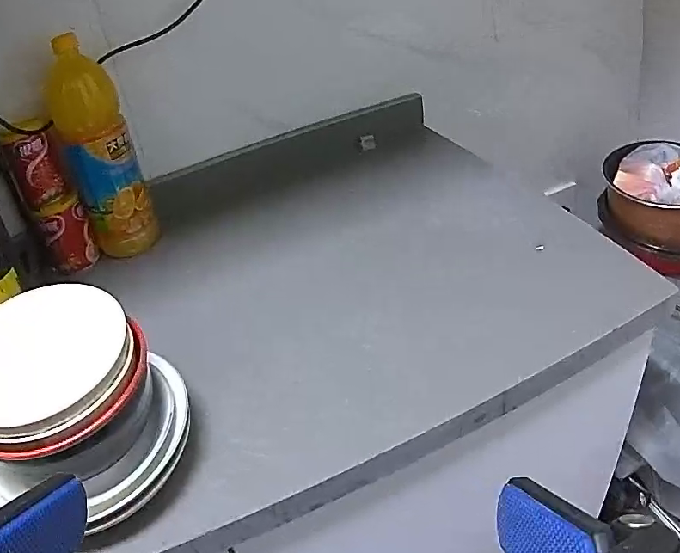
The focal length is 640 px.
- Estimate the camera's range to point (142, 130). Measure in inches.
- It's roughly 30.2 in from the lens.
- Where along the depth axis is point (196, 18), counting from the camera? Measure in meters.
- Roughly 0.726 m from the viewpoint.
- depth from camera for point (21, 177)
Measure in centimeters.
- Its depth is about 66.6 cm.
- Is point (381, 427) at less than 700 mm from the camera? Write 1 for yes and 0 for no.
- 1
